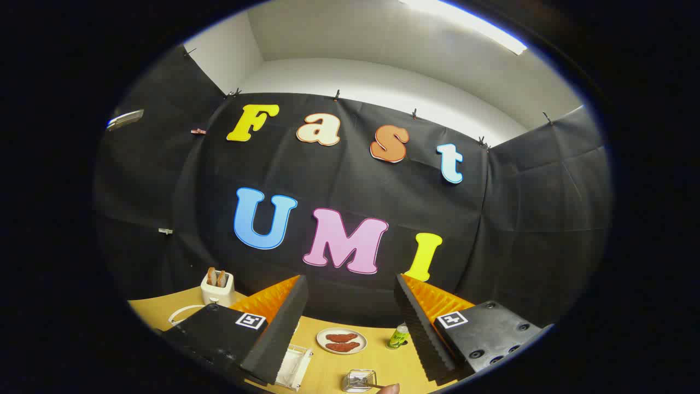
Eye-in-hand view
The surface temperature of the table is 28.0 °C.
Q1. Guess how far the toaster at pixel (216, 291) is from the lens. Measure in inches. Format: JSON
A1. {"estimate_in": 16}

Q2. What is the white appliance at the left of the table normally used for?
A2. It is normally used for toasting slices of bread.

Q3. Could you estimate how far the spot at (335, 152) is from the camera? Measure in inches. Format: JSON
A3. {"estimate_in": 34}

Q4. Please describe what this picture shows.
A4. A fisheye view shows two gripper jaws above a table holding a plate of reddish-brown food and several other small items, with colourful letters fixed to a black cloth backdrop.

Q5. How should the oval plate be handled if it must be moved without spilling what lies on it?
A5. Keep it level and move slowly.

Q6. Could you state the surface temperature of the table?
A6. The surface temperature of the table is 28.0 °C.

